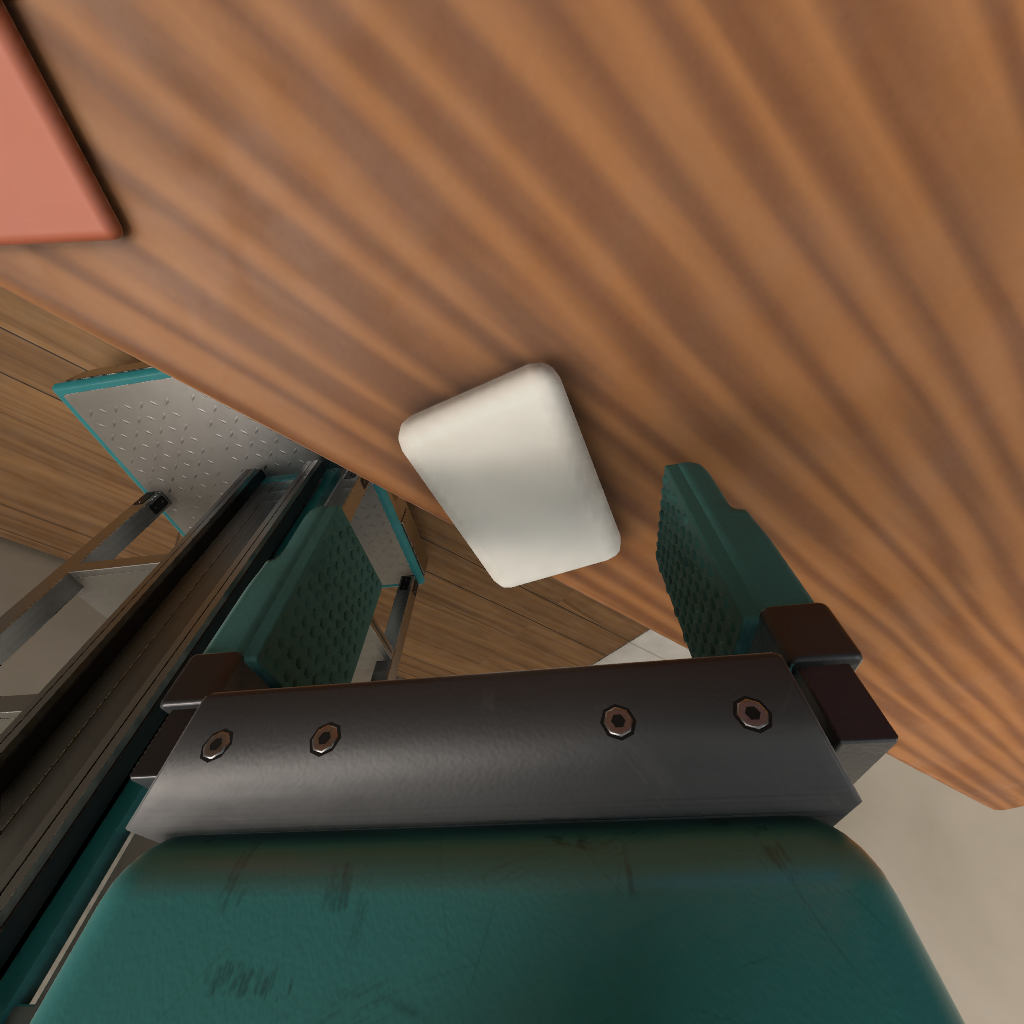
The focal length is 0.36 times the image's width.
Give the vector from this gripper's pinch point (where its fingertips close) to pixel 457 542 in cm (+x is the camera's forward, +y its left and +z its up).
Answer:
(109.4, 16.0, -8.4)

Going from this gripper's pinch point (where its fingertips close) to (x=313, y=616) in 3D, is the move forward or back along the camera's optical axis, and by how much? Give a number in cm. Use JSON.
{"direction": "back", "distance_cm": 2.6}

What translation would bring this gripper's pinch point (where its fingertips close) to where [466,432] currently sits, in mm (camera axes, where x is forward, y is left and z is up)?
(3, 13, 32)

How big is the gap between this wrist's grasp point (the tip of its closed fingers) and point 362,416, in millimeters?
70

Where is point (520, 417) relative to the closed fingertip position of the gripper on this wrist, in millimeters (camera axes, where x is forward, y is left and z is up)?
(0, -5, 37)

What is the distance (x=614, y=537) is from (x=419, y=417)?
89mm

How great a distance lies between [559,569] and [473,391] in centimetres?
8.3

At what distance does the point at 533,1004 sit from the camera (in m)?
0.038

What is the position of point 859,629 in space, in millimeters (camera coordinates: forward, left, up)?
(229, -193, -65)

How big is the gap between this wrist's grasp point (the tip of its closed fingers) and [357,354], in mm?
77

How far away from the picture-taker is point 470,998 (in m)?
0.039

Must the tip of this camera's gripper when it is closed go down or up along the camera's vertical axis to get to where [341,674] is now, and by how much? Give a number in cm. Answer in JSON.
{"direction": "down", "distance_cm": 3.9}

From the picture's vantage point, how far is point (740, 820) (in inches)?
1.93

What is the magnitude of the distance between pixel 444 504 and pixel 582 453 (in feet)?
0.178

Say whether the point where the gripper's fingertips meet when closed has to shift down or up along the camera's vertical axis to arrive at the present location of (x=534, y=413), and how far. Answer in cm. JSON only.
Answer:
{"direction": "up", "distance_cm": 3.8}

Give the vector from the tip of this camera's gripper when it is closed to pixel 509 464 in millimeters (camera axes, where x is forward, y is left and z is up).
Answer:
(11, -1, 23)

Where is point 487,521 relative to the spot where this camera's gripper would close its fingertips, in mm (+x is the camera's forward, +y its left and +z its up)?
(27, 8, 3)

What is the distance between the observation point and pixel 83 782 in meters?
0.403

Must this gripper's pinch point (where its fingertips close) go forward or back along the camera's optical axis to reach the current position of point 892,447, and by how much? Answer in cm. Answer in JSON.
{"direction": "forward", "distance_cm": 2.5}

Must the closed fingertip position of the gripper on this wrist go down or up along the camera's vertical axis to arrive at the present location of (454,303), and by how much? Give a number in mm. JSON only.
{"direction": "up", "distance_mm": 71}
